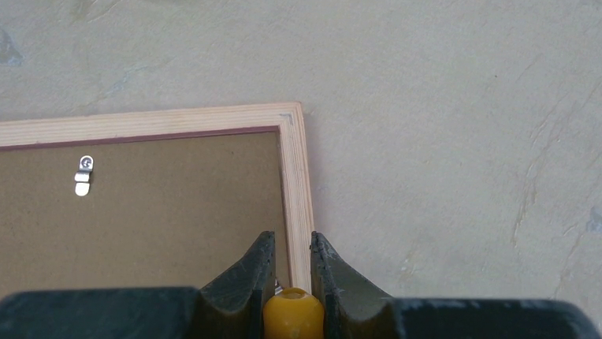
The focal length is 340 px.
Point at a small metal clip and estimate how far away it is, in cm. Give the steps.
Position in the image: (83, 174)
Endpoints: (79, 196), (86, 155)
Apparent size = sqrt((86 - 79)**2 + (196 - 155)**2) = 42 px
True size ~ 2.5 cm
Distance = focal length * true size / apparent size = 340 * 2.5 / 42 = 20.2 cm
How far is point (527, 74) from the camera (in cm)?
24.3
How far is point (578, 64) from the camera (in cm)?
24.7
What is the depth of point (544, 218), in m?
0.226
